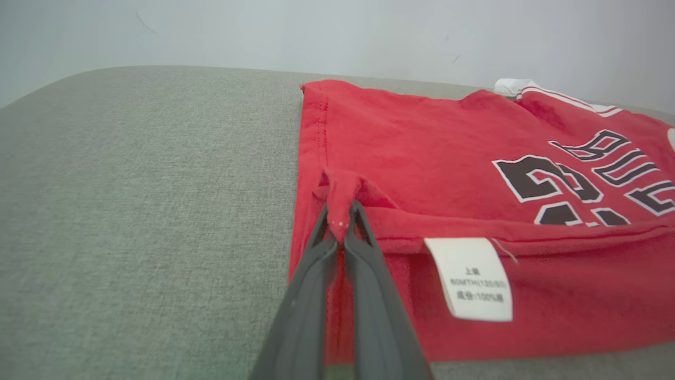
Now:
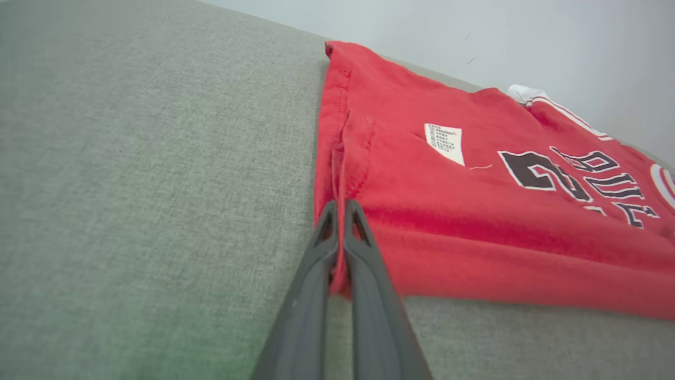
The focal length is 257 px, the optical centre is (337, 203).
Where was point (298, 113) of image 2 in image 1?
[279, 171]
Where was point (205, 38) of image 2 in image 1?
[184, 108]
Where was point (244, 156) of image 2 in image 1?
[228, 233]
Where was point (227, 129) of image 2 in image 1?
[208, 206]
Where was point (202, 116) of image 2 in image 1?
[184, 197]
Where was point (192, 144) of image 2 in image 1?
[175, 231]
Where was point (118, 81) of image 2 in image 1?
[103, 176]
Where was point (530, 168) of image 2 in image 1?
[529, 174]
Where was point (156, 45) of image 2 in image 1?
[137, 127]
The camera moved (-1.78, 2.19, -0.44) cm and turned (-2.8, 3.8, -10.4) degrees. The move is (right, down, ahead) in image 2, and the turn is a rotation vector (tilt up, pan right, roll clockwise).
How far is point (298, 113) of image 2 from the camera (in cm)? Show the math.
In image 1: (279, 171)
Lens distortion: small
Without the rotation = (279, 171) rotated by (2.8, -3.8, 10.4) degrees = (268, 146)
Shift in y = 146 − 113 = 33 px
Pixels from centre = 146 − 203 = -57 px
Depth = (focal length × move down − pixels from centre × move ahead) ÷ shift = (257 × 2.19 − (-57) × (-0.44)) ÷ 33 = (562.83 − 25.08) ÷ 33 = 537.75 ÷ 33 = 16.3 cm
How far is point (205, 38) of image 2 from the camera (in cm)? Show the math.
In image 1: (184, 108)
Lens distortion: small
Without the rotation = (184, 108) rotated by (2.8, -3.8, 10.4) degrees = (179, 60)
Shift in x = 179 − 205 = -26 px
Pixels from centre = 179 − 337 = -158 px
Depth = (focal length × move right − pixels from centre × move ahead) ÷ shift = (257 × (-1.78) − (-158) × (-0.44)) ÷ (-26) = (-457.46 − 69.52) ÷ (-26) = -526.98 ÷ (-26) = 20.3 cm
